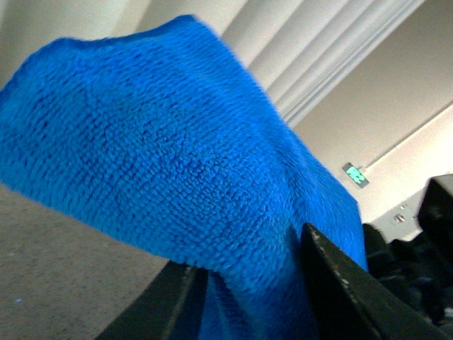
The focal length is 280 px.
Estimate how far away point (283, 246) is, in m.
0.09
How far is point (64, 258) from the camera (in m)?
0.35
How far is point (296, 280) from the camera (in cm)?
8.5
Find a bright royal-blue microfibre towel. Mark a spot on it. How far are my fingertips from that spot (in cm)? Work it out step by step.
Where the fingertips would meet: pixel (251, 233), depth ≈ 10.2 cm
Bright royal-blue microfibre towel: pixel (144, 134), depth ≈ 7.9 cm
Forward = object depth − fingertip depth = 7.9 − 10.2 = -2.3 cm
Right of the fingertips ≈ -3.2 cm
Down from the fingertips ≈ -3.2 cm
Distance = √(forward² + right² + down²) = √((-2.3)² + (-3.2)² + (-3.2)²) = 5.1 cm
